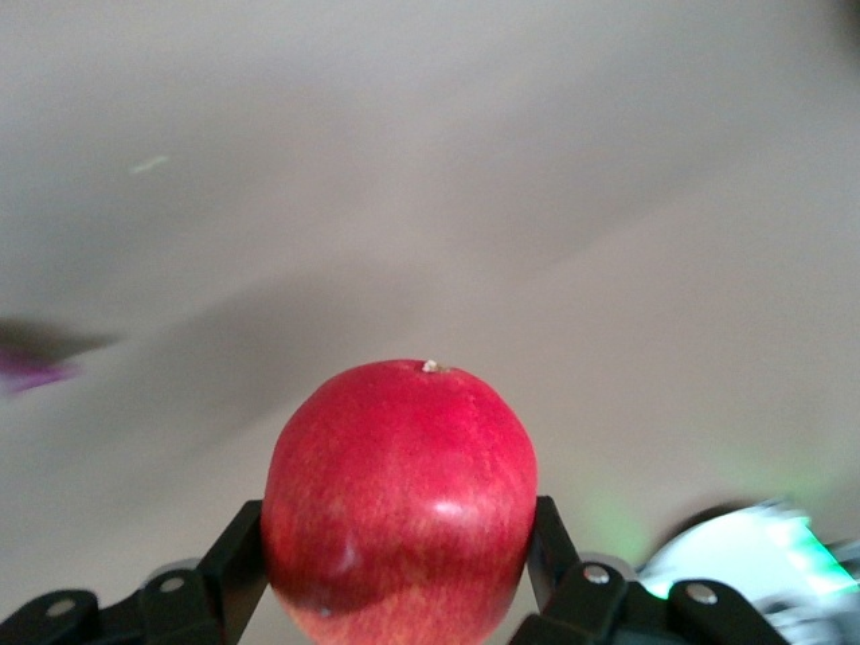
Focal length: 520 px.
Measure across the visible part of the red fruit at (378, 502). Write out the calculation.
Actual size ≈ 6.9 cm
Edge pixels: (264, 502), (534, 502)
Size in the image = 534 - 264 = 270 px
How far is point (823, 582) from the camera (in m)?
0.49
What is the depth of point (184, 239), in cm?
26.5
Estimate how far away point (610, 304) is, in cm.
35.7
